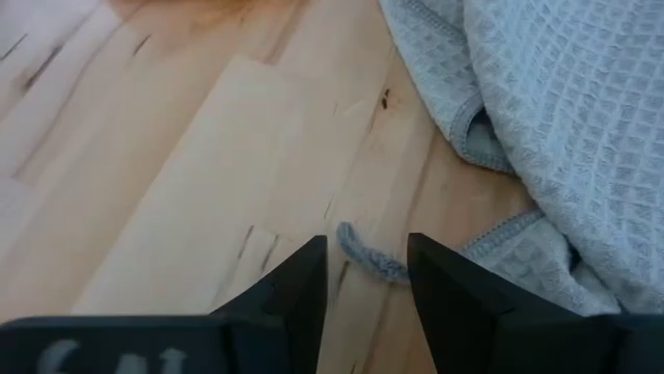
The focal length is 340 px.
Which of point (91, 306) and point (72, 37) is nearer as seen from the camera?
point (91, 306)

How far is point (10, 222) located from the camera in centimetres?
12.3

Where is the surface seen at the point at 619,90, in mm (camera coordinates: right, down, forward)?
(116, -41, 136)

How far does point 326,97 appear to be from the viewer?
0.143m

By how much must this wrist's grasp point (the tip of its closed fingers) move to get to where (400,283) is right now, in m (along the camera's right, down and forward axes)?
(0.012, 0.012, 0.003)

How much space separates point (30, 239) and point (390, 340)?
13.2 cm

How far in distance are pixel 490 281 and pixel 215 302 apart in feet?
0.278

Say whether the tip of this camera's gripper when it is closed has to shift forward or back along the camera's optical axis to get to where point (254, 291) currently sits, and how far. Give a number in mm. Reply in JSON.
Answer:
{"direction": "back", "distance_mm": 42}

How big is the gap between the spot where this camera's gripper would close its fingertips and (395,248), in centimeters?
1.3

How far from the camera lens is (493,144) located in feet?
0.424

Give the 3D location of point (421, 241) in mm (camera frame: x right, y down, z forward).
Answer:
(25, 15, 98)

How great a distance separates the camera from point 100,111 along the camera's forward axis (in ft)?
0.466

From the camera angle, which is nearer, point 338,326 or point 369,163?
point 338,326

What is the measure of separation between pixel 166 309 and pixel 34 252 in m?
0.055

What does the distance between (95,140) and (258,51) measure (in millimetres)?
78

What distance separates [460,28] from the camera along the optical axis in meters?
0.150

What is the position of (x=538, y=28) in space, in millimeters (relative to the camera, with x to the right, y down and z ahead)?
(87, -69, 141)

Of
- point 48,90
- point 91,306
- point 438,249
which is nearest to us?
point 438,249

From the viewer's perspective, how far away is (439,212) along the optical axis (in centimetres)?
12.1

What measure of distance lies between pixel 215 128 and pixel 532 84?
0.127 m

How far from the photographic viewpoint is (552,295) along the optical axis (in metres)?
0.105

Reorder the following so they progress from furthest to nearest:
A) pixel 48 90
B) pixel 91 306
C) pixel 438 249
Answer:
pixel 48 90, pixel 91 306, pixel 438 249

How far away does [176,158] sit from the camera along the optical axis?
13.2cm

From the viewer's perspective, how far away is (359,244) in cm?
11.7

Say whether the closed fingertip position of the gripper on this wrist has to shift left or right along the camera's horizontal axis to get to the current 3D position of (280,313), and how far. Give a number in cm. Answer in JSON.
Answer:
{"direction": "left", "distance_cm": 2.0}

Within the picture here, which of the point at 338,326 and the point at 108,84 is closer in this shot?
the point at 338,326
